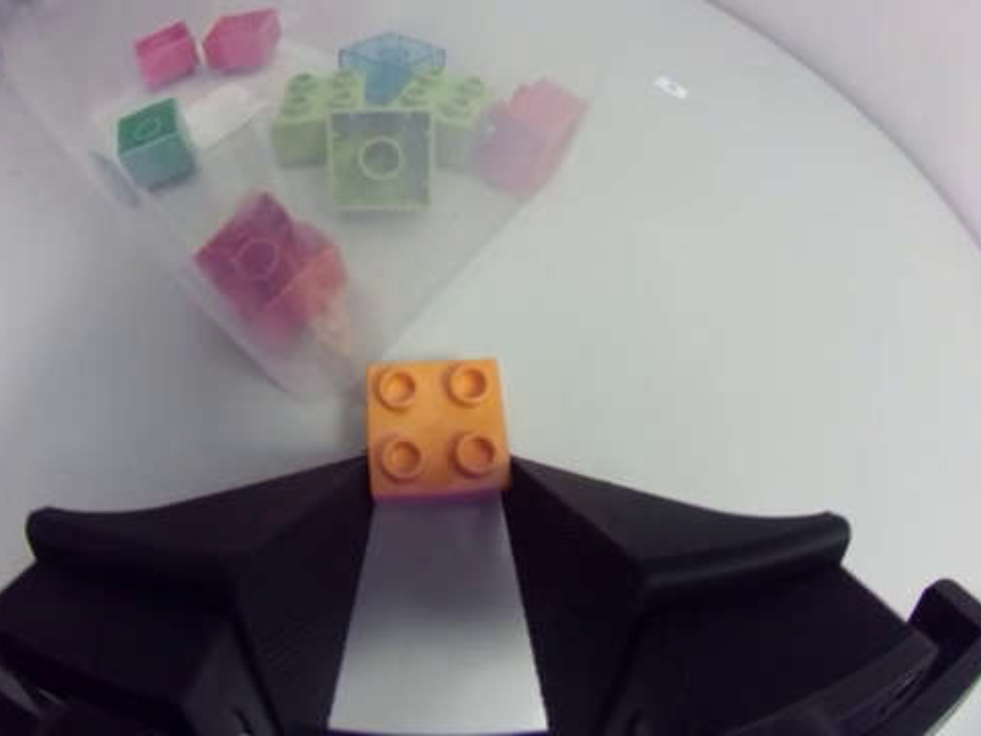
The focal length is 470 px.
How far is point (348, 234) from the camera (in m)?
0.149
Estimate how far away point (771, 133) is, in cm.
21.1
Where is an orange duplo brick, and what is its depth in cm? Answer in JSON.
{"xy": [436, 426], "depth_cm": 9.7}
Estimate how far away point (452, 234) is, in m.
0.152
